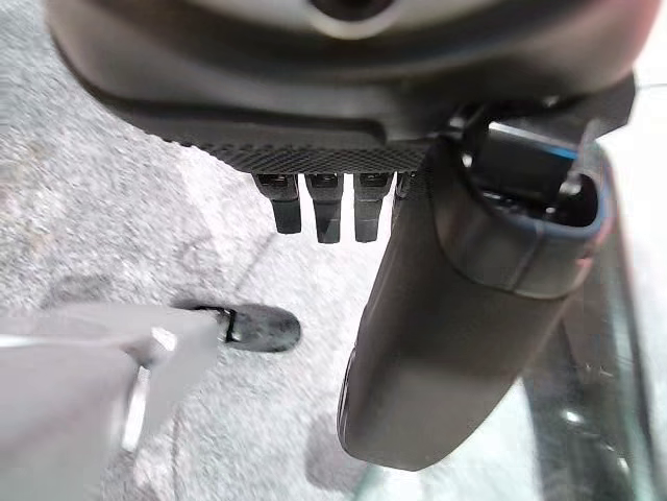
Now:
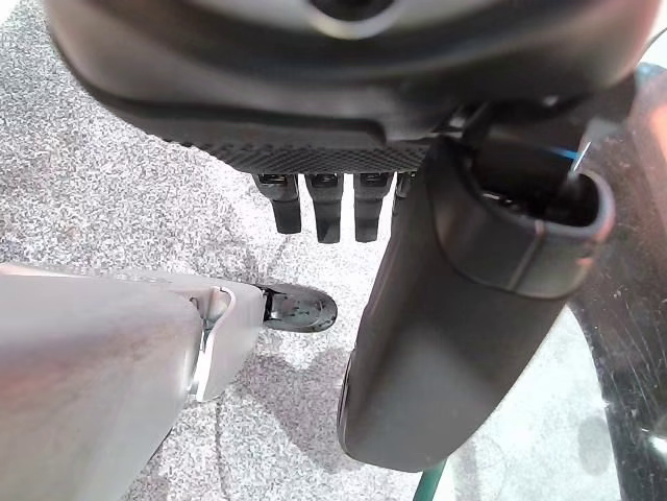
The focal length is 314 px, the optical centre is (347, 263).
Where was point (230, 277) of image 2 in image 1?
[196, 296]
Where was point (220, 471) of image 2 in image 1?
[175, 490]
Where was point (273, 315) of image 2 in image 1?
[234, 336]
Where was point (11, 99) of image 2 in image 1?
out of view
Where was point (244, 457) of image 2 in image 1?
[200, 477]
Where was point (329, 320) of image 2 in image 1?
[293, 342]
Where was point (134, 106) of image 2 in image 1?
on the gripper
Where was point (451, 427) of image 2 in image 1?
on the gripper
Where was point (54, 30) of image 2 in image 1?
on the gripper
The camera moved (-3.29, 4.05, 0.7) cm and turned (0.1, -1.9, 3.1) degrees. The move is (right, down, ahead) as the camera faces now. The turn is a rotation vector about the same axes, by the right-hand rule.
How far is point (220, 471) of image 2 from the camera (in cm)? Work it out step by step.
Same point in image 1: (175, 490)
Lens distortion: small
With the camera's turn undone = (175, 490) rotated by (-0.1, 1.9, -3.1) degrees = (200, 496)
Disparity in y = 496 - 471 = 25 px
Pixels from centre = 496 - 263 = 233 px
Depth = (focal length * move down - pixels from centre * move ahead) / disparity = (314 * 4.05 - 233 * 0.7) / 25 = (1271.7 - 163.1) / 25 = 1108.6 / 25 = 44.3 cm
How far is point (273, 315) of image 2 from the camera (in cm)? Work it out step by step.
Same point in image 1: (234, 336)
Lens distortion: small
With the camera's turn undone = (234, 336) rotated by (-0.1, 1.9, -3.1) degrees = (250, 341)
Disparity in y = 341 - 315 = 26 px
Pixels from centre = 341 - 263 = 78 px
Depth = (focal length * move down - pixels from centre * move ahead) / disparity = (314 * 4.05 - 78 * 0.7) / 26 = (1271.7 - 54.6) / 26 = 1217.1 / 26 = 46.8 cm
